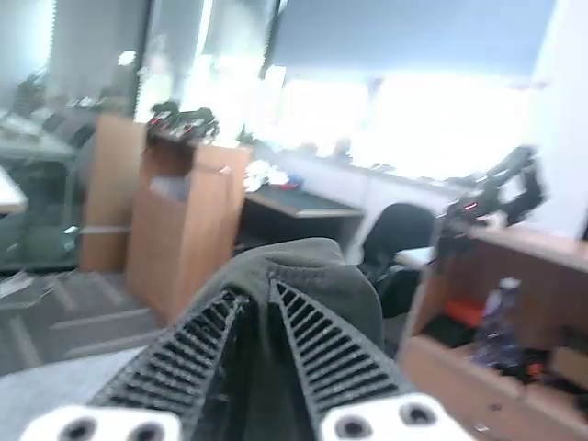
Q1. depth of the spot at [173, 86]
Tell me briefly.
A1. The spot at [173, 86] sits about 2.98 meters away.

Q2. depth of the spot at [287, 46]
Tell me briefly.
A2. The spot at [287, 46] sits about 2.85 meters away.

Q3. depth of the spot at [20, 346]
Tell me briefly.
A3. The spot at [20, 346] sits about 1.69 meters away.

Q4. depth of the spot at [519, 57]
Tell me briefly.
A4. The spot at [519, 57] sits about 1.82 meters away.

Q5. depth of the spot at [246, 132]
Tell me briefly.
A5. The spot at [246, 132] sits about 3.13 meters away.

